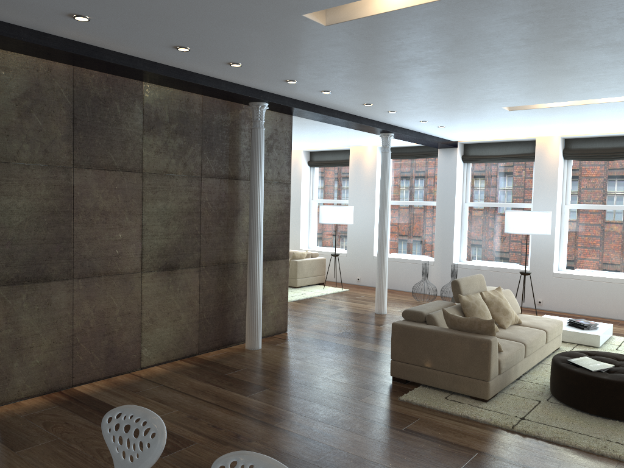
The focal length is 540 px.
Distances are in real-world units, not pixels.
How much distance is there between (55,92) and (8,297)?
1.79m

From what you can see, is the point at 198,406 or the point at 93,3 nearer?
the point at 93,3

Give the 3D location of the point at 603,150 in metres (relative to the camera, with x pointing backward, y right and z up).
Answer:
(-9.00, 4.86, 1.39)

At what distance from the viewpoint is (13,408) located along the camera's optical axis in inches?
174

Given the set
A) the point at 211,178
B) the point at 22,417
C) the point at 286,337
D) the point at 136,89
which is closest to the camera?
the point at 22,417

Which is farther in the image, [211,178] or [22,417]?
[211,178]

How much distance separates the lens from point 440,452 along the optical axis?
3830 mm

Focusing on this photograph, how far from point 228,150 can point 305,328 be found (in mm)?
2768

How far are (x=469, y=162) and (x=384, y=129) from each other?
9.86ft

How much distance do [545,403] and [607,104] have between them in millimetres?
3661

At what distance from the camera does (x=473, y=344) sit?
4834mm

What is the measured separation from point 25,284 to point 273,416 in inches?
93.3

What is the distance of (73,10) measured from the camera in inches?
143

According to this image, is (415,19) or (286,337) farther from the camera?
(286,337)

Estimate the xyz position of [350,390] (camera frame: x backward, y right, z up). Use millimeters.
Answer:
(-5056, 356, -1468)

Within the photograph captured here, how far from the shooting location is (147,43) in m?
4.37

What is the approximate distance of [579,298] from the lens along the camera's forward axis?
909cm

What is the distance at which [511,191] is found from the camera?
10100 mm

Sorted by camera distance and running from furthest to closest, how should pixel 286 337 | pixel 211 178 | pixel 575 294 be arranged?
1. pixel 575 294
2. pixel 286 337
3. pixel 211 178

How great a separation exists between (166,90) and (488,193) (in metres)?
6.89

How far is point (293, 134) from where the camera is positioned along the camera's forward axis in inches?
389

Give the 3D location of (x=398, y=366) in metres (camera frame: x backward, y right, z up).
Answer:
(-5.30, 0.85, -1.30)

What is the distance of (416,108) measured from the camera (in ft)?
22.6
